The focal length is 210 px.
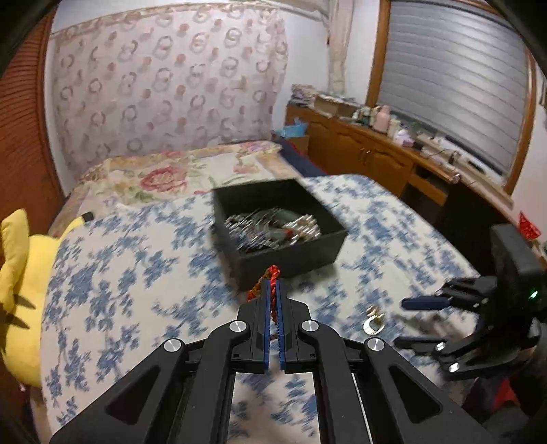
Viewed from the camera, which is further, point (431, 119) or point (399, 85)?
point (399, 85)

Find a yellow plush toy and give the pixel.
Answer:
(17, 290)

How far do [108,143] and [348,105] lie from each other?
7.162 ft

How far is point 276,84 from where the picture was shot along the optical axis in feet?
5.79

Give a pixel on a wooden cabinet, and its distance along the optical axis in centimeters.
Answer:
(376, 150), 129.9 centimeters

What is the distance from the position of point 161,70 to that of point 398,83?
208.3 centimetres

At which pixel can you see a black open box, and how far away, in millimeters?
(291, 235), 261 millimeters

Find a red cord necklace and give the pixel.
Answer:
[271, 277]

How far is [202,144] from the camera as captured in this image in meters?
1.89

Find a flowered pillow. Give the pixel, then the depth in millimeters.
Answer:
(164, 174), 976 millimeters

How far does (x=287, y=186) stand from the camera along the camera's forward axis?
0.31 m

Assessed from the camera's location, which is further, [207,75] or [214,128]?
[214,128]

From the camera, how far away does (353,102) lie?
5.159ft

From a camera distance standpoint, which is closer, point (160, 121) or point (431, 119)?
point (431, 119)

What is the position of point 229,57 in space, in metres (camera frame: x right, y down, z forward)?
(-0.400, -1.611, 1.412)

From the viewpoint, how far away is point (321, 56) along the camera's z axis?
5.609 feet

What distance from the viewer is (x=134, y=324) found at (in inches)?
6.45

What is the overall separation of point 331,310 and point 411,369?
16.6 cm

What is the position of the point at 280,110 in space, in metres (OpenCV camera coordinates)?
(0.083, -1.338, 2.032)

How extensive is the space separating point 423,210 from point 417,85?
110.1 centimetres

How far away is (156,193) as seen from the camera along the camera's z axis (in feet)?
2.73

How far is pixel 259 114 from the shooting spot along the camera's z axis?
6.333ft
